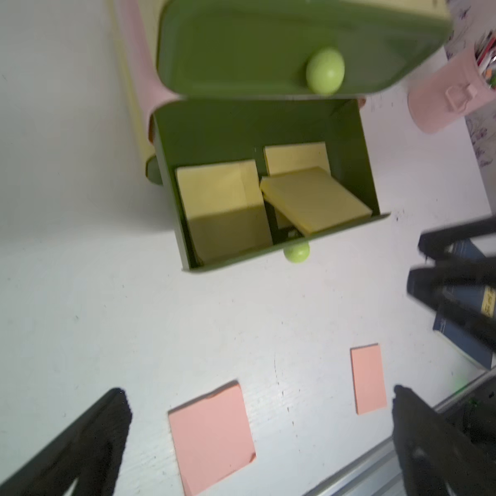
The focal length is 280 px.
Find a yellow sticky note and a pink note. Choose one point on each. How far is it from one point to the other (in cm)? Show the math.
Yellow sticky note: pixel (220, 193), depth ≈ 25.3 cm
Pink note: pixel (210, 424), depth ≈ 28.9 cm
Difference across the image ≈ 22.0 cm
Depth difference = 28.9 − 25.3 = 3.6 cm
Distance = √(difference across the image² + depth difference²) = √(22.0² + 3.6²) = 22.3 cm
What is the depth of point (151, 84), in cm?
16.9
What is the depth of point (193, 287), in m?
0.31
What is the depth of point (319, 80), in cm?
17.0
